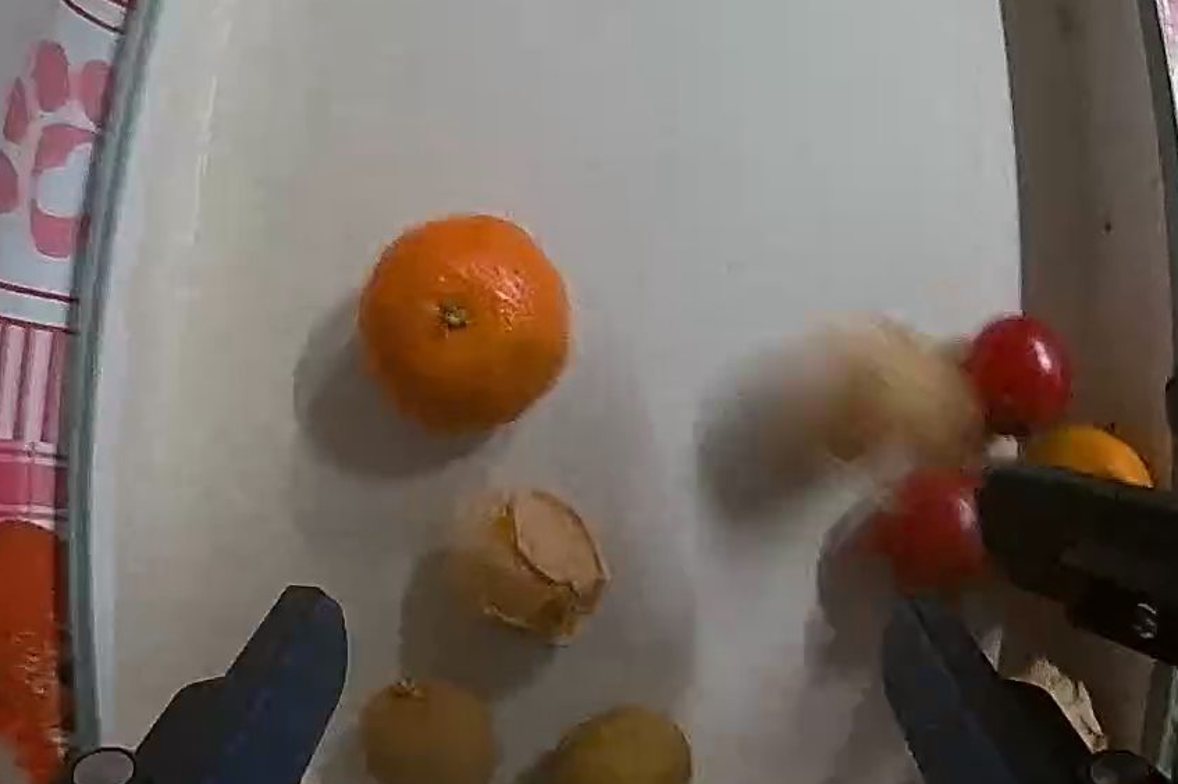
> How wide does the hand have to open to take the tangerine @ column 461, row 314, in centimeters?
3.5 cm
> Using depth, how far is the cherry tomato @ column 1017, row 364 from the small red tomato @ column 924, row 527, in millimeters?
37 mm
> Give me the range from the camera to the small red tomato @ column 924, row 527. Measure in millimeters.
153 mm
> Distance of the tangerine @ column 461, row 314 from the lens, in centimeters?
13.6 cm
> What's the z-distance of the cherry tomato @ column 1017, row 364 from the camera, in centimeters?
15.4 cm
